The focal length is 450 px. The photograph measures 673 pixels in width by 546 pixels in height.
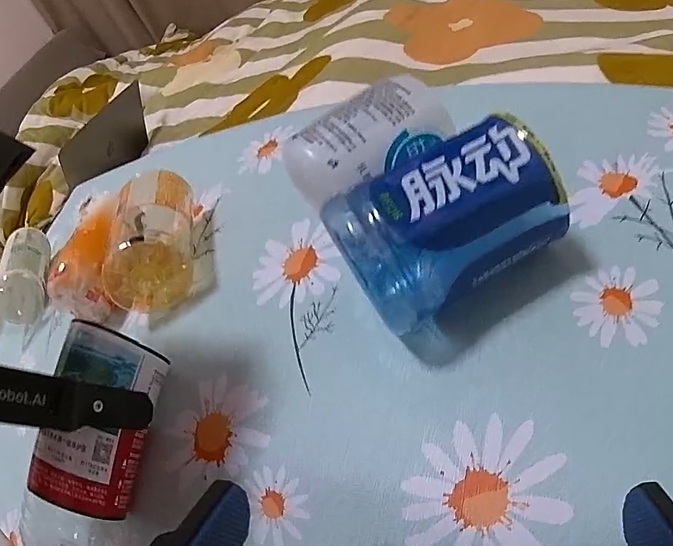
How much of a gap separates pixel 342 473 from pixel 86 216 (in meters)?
0.270

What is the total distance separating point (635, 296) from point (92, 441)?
0.255 m

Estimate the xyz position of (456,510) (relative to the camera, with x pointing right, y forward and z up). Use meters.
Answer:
(0.042, 0.143, -0.087)

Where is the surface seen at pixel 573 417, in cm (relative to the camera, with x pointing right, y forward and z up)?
(8.8, 14.4, -5.3)

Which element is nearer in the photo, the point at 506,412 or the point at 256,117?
the point at 506,412

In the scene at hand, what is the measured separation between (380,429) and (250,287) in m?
0.119

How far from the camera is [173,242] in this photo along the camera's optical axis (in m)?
0.253

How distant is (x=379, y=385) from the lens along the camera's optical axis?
0.614 ft

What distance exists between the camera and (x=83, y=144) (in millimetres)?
807

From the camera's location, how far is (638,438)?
0.420 ft

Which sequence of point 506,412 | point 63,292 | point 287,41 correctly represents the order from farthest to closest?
point 287,41, point 63,292, point 506,412

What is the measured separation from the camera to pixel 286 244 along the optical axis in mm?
263

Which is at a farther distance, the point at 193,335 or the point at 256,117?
the point at 256,117

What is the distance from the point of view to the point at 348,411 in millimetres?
186

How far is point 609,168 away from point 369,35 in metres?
0.669

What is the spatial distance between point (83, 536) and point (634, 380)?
0.313m

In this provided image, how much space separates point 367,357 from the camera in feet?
0.649

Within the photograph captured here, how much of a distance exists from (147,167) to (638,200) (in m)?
0.432

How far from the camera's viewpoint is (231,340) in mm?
240

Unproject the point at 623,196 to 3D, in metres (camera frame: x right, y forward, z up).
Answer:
(0.141, 0.191, 0.046)

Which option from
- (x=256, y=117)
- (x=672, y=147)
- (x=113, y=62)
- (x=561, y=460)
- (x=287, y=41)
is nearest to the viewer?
(x=561, y=460)

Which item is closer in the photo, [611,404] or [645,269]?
[611,404]

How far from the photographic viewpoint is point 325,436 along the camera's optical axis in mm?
184
